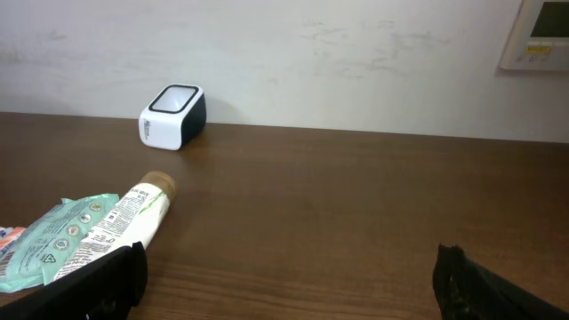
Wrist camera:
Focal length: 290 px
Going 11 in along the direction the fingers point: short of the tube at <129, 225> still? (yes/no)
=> No.
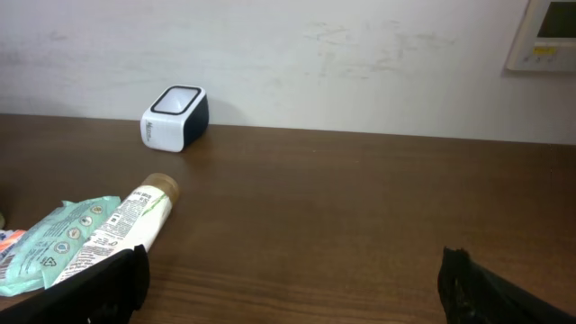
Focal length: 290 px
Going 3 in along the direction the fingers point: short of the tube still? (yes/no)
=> Yes.
